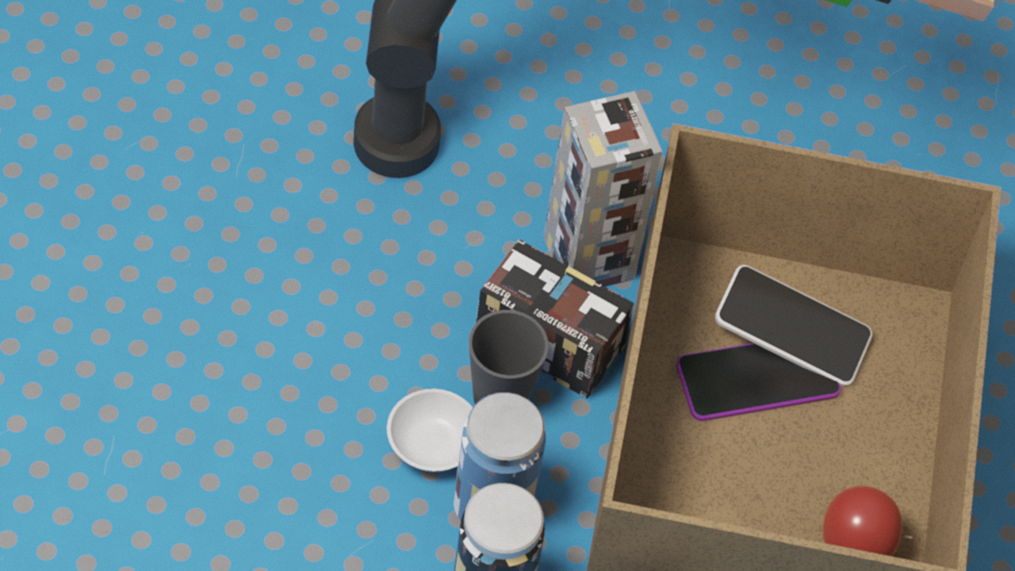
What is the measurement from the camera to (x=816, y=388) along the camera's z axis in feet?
7.704

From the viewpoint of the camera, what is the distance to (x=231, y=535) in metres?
2.231

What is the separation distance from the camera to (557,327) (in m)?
2.283

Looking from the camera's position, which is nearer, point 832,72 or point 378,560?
point 378,560

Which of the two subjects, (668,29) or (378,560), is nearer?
(378,560)

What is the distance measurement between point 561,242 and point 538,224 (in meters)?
0.073

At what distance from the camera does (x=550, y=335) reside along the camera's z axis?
228.8 centimetres

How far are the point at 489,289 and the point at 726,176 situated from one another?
0.245m

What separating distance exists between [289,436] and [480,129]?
392mm

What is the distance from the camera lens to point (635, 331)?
7.145 feet

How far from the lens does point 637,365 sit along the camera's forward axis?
2356mm

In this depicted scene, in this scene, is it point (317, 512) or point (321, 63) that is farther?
point (321, 63)

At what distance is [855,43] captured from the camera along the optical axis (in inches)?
101.97

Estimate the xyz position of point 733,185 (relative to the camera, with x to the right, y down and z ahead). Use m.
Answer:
(0.208, -0.092, 2.353)

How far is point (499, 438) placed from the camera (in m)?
2.140

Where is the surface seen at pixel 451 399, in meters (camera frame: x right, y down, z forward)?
(-0.050, 0.103, 2.298)

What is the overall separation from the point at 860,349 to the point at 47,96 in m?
0.818
